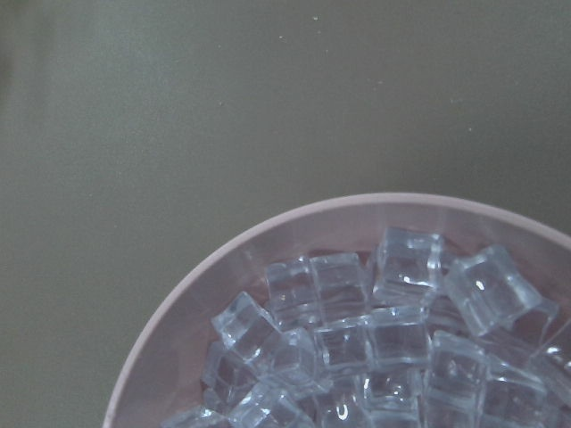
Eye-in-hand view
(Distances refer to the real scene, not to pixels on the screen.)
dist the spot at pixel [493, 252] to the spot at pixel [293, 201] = 13 centimeters
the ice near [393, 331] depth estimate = 17 centimeters
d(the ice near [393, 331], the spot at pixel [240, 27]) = 22 centimeters
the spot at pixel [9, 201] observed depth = 30 centimeters
